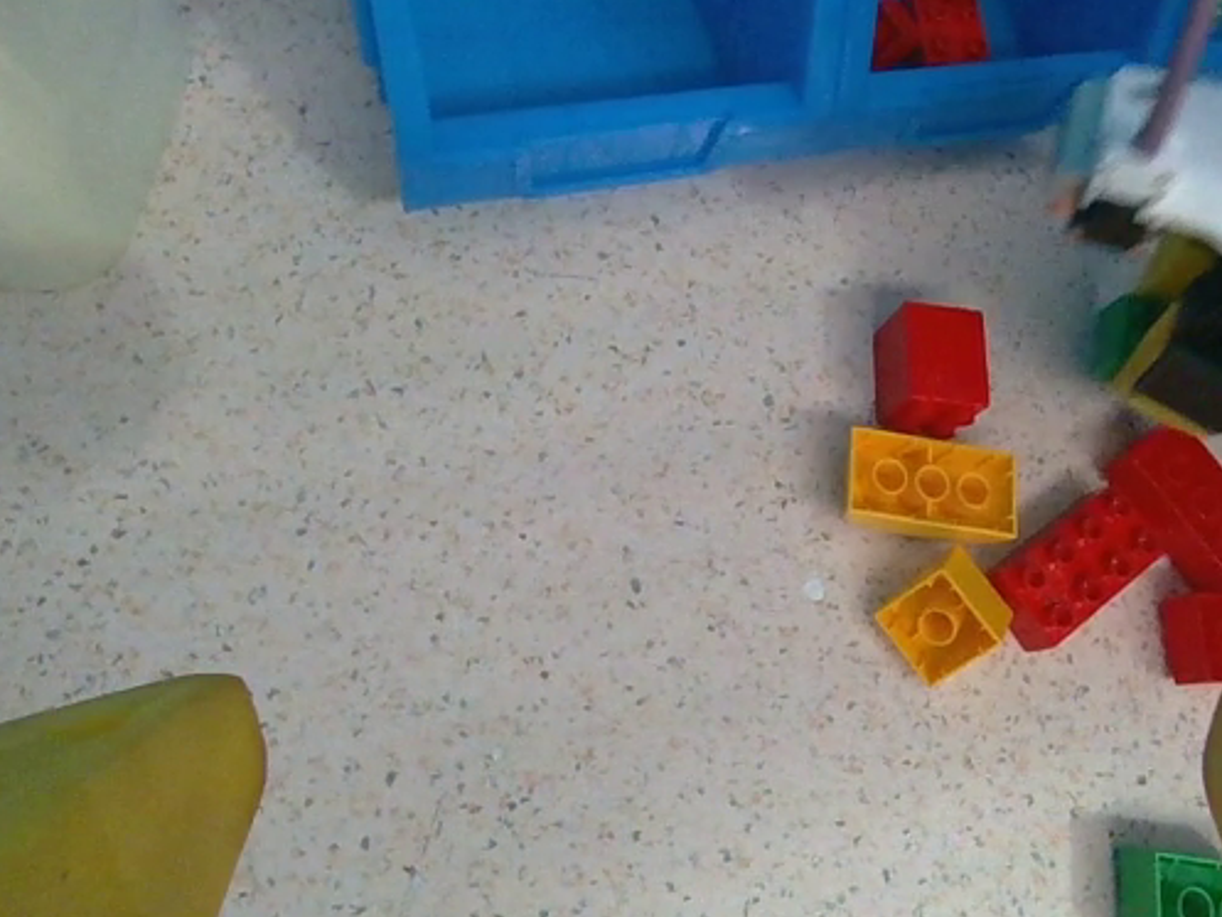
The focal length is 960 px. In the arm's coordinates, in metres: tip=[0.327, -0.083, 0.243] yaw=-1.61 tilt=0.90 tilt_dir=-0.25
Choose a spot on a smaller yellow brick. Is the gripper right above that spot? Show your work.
Smaller yellow brick: at (940, 613)
Where the gripper would land: (542, 762)
Offset right in the picture ≈ 0.133 m
Offset up in the picture ≈ 0.050 m
Picture right, in the arm's axes = (cos(yaw), sin(yaw)) = (cos(-1.61), sin(-1.61)) = (-0.039, -0.999)
Picture up, in the arm's axes = (-sin(yaw), cos(yaw)) = (0.999, -0.039)
Move = offset right × picture right + offset up × picture up = 0.133 × (-0.039, -0.999) + 0.050 × (0.999, -0.039) = (0.045, -0.135) m
Goal = tip + move = (0.327, -0.083) + (0.045, -0.135) = (0.372, -0.218) m
Length of the move = √(0.045² + (-0.135)²) = 0.142 m
Lined up (within 0.02 m)? 0.142 ≥ 0.02, so no
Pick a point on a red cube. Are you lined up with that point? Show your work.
Red cube: at (930, 365)
Where the gripper would land: (542, 762)
Offset right in the picture ≈ 0.125 m
Offset up in the picture ≈ 0.135 m
Picture right, in the arm's axes = (cos(yaw), sin(yaw)) = (cos(-1.61), sin(-1.61)) = (-0.039, -0.999)
Picture up, in the arm's axes = (-sin(yaw), cos(yaw)) = (0.999, -0.039)
Move = offset right × picture right + offset up × picture up = 0.125 × (-0.039, -0.999) + 0.135 × (0.999, -0.039) = (0.130, -0.130) m
Goal = tip + move = (0.327, -0.083) + (0.130, -0.130) = (0.457, -0.213) m
Length of the move = √(0.130² + (-0.130)²) = 0.184 m
Lined up (within 0.02 m)? 0.184 ≥ 0.02, so no
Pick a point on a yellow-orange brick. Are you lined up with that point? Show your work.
Yellow-orange brick: at (930, 483)
Where the gripper would land: (542, 762)
Offset right in the picture ≈ 0.130 m
Offset up in the picture ≈ 0.096 m
Picture right, in the arm's axes = (cos(yaw), sin(yaw)) = (cos(-1.61), sin(-1.61)) = (-0.039, -0.999)
Picture up, in the arm's axes = (-sin(yaw), cos(yaw)) = (0.999, -0.039)
Move = offset right × picture right + offset up × picture up = 0.130 × (-0.039, -0.999) + 0.096 × (0.999, -0.039) = (0.091, -0.134) m
Goal = tip + move = (0.327, -0.083) + (0.091, -0.134) = (0.418, -0.217) m
Length of the move = √(0.091² + (-0.134)²) = 0.162 m
Lined up (within 0.02 m)? 0.162 ≥ 0.02, so no
